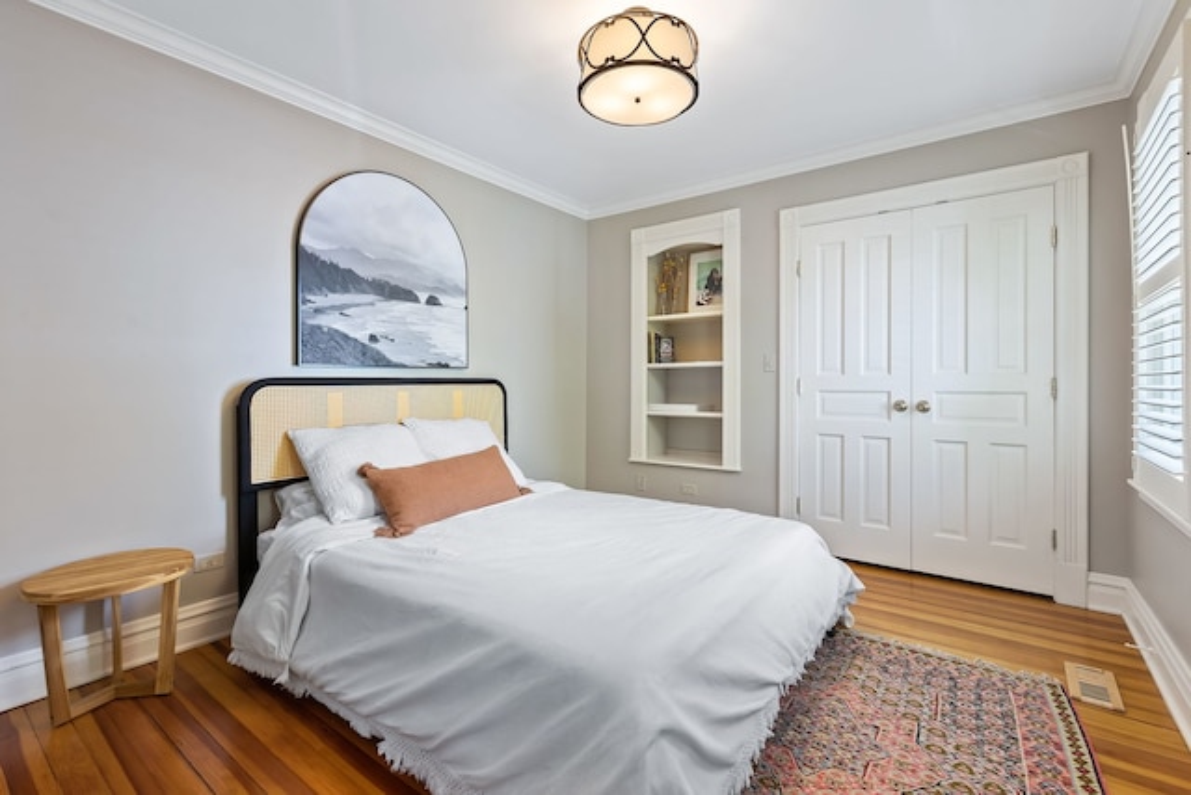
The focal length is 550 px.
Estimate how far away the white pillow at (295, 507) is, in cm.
243.9
